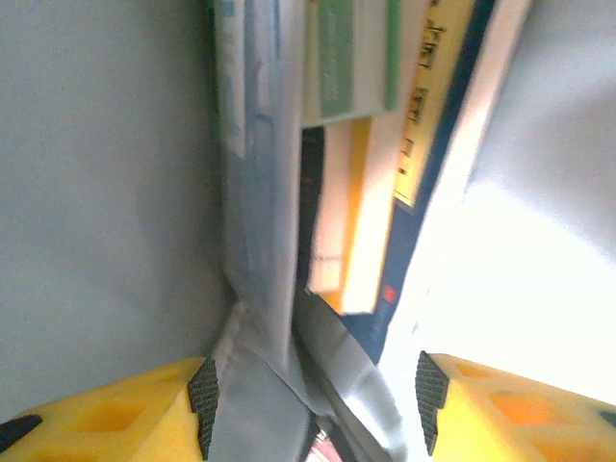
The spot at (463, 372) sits 0.077 meters from the camera.
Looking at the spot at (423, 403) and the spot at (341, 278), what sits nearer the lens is the spot at (423, 403).
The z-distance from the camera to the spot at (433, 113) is 0.127 meters.
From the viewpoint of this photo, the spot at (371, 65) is 0.120 meters away.
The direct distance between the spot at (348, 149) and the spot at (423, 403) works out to 0.092 meters.
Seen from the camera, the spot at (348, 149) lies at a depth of 0.144 meters.
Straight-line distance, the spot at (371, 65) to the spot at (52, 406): 0.119 meters.
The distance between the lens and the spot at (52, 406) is 0.067 meters.
